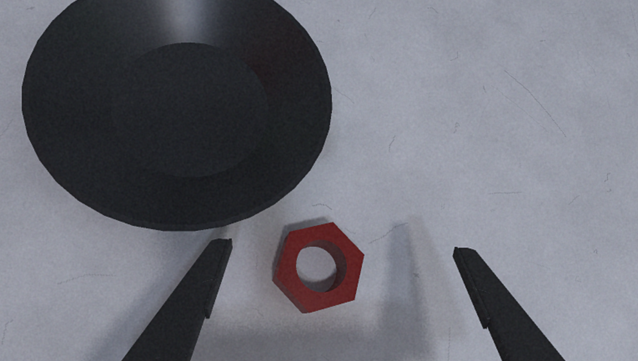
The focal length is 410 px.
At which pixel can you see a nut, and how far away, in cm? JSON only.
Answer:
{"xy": [342, 259], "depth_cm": 20.3}

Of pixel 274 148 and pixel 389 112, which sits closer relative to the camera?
pixel 274 148

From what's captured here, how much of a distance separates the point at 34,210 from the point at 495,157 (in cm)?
25.9

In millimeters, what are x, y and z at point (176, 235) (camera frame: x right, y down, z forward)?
(-71, 27, 204)

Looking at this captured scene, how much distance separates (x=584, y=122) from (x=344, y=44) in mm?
178

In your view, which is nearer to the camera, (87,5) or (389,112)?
(87,5)

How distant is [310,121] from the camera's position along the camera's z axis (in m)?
0.219

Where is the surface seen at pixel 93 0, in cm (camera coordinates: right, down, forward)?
(-11.7, -9.4, 21.0)

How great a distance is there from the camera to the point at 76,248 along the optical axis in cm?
19.3

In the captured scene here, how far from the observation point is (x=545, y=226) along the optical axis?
0.251 meters

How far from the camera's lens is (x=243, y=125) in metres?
0.226

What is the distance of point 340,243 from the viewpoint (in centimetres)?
19.9

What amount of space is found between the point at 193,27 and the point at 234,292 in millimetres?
151

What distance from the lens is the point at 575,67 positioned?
30.1 centimetres

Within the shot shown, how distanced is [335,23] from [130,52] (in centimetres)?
12.7

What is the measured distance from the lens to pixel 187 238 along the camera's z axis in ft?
0.672

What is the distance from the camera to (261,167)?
214 mm

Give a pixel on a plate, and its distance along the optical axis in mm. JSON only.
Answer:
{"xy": [177, 102], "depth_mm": 222}
